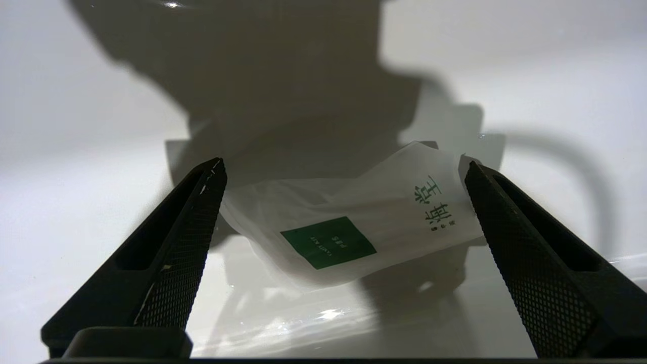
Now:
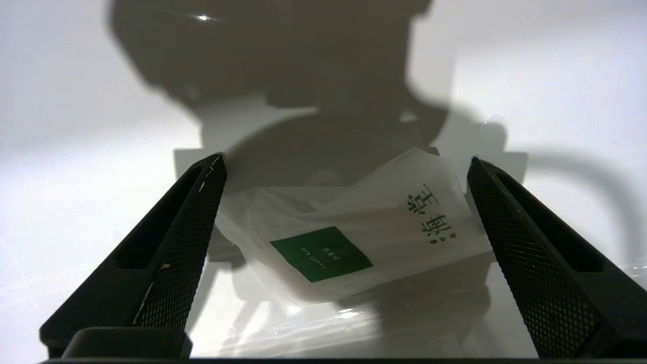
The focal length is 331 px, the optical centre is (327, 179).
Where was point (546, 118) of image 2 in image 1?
[519, 100]
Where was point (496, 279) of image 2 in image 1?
[483, 260]
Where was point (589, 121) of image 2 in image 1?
[556, 103]
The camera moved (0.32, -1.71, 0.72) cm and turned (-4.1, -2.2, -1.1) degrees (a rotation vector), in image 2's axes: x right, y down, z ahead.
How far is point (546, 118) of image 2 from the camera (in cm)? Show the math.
In image 1: (519, 100)
Lens distortion: small
Without the rotation = (519, 100) rotated by (4.1, 2.2, 1.1) degrees = (542, 76)
Parallax in y = 76 − 118 = -42 px
Pixels from centre = 76 − 179 = -103 px
Depth = (focal length × move down − pixels from centre × move ahead) ÷ parallax = (331 × (-1.71) − (-103) × 0.72) ÷ (-42) = (-566.01 − (-74.16)) ÷ (-42) = -491.85 ÷ (-42) = 11.7 cm
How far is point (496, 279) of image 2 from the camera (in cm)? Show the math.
In image 1: (483, 260)
Lens distortion: small
Without the rotation = (483, 260) rotated by (4.1, 2.2, 1.1) degrees = (495, 240)
Parallax in y = 240 − 279 = -39 px
Pixels from centre = 240 − 179 = 61 px
Depth = (focal length × move down − pixels from centre × move ahead) ÷ parallax = (331 × (-1.71) − 61 × 0.72) ÷ (-39) = (-566.01 − 43.92) ÷ (-39) = -609.93 ÷ (-39) = 15.6 cm
